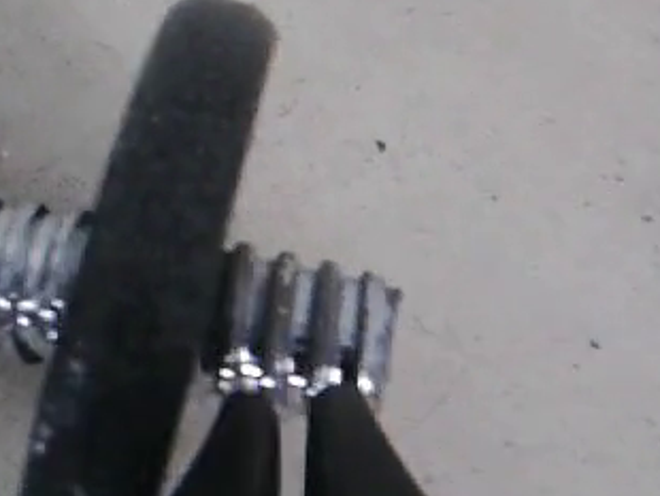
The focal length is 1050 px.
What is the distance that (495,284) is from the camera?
0.202m

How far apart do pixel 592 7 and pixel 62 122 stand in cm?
11.5

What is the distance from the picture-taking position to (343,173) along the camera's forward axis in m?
0.211

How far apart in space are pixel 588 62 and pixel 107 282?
0.458 ft

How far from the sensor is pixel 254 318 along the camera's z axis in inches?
5.10

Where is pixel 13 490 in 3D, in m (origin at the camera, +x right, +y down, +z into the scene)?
(-0.057, 0.043, 0.190)

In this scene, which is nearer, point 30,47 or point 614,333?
point 614,333

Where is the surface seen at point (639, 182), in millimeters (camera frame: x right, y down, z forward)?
(61, -13, 209)

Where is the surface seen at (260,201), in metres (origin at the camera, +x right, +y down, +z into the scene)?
(-0.014, -0.009, 0.209)

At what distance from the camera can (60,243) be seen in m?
0.142

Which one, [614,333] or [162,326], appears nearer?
[162,326]

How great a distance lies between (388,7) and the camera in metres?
0.225

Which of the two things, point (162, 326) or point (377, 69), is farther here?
point (377, 69)

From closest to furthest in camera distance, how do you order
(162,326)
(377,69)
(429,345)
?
(162,326)
(429,345)
(377,69)

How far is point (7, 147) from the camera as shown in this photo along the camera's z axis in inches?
8.45

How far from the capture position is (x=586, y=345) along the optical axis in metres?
0.197

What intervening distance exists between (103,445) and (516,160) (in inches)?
4.99

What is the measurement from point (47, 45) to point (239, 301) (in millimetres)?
118

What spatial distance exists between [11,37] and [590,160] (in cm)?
12.5

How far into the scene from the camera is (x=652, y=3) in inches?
8.79

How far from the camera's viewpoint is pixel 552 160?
211 millimetres

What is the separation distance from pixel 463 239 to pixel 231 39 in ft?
0.302

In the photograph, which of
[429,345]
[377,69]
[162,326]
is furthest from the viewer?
[377,69]
